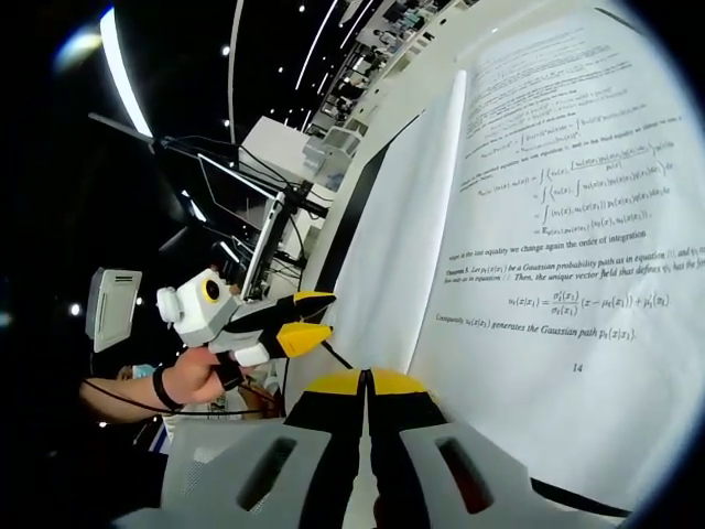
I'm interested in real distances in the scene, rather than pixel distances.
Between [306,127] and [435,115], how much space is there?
5.418 metres

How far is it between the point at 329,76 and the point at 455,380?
20.064 ft

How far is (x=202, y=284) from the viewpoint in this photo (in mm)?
205

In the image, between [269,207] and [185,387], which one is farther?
[269,207]

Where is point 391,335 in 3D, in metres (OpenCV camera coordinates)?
(0.017, 0.038, 0.130)

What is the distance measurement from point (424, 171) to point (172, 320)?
286 millimetres

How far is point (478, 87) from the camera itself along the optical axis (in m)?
0.129

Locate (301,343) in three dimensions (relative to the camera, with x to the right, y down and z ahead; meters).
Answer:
(-0.053, 0.065, 0.193)

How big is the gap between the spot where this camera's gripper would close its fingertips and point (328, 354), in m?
0.100

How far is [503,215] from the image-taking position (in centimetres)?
8.3

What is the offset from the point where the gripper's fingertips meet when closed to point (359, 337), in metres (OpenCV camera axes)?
(-0.005, -0.011, 0.042)

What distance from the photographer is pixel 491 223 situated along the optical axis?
8.9cm

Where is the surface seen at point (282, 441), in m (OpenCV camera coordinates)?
(-0.024, 0.052, 0.053)

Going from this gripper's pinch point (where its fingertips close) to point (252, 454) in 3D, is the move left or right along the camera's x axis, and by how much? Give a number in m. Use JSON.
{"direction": "left", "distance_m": 0.034}

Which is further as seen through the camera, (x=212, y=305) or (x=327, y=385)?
(x=212, y=305)

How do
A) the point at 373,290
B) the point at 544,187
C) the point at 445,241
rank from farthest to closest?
the point at 373,290 > the point at 445,241 > the point at 544,187

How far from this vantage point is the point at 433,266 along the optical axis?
119mm

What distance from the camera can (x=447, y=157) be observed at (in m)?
0.143

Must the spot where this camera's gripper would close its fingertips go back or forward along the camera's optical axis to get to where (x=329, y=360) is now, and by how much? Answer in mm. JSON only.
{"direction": "forward", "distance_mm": 84}

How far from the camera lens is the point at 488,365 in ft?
0.217

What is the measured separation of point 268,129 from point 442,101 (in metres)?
5.009

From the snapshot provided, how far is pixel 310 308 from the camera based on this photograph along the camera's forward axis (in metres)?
0.266

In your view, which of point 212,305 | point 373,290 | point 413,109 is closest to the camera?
point 373,290

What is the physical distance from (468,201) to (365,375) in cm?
10.4

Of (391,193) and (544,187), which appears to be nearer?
(544,187)

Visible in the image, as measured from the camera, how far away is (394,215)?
0.198 metres

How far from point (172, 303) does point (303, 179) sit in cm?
434.3
